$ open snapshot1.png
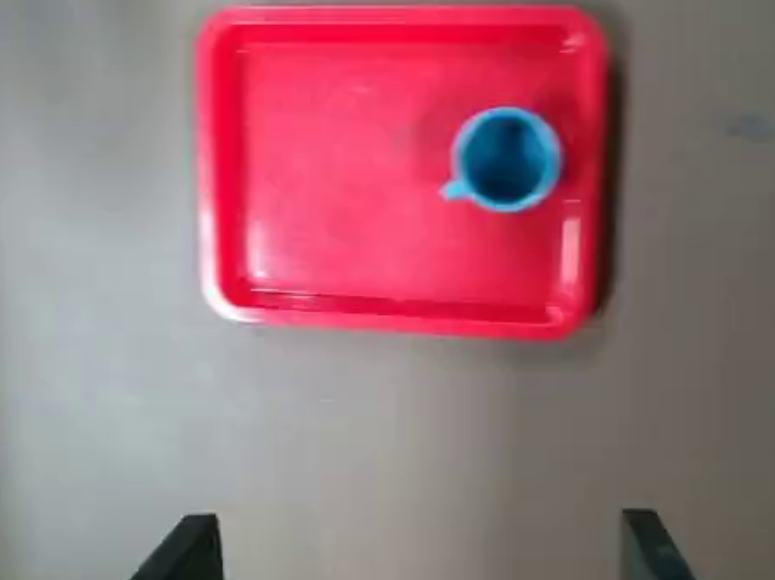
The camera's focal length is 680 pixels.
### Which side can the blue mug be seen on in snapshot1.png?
right

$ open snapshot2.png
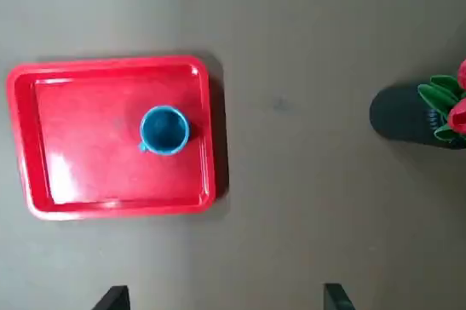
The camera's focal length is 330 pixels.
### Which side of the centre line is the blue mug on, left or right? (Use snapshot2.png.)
left

